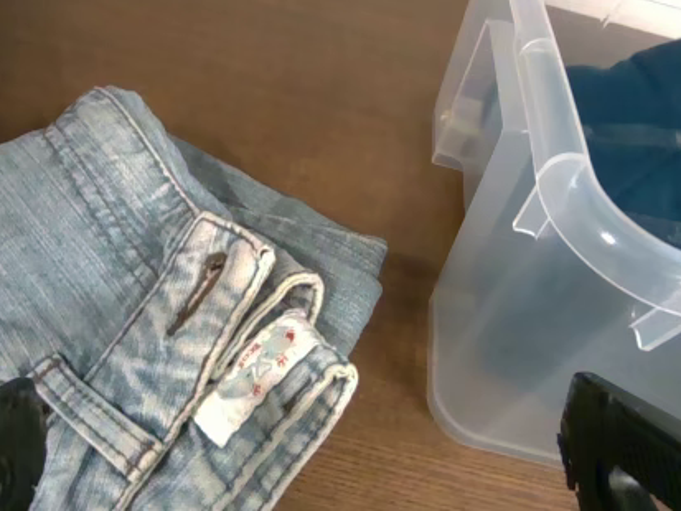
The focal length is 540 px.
Input: The container @ [568, 295] to the right of the gripper?
a: No b: Yes
Output: b
Input: left or right: which way does the container @ [568, 295] go to reach the light denim @ [12, 271]?
a: left b: right
Output: a
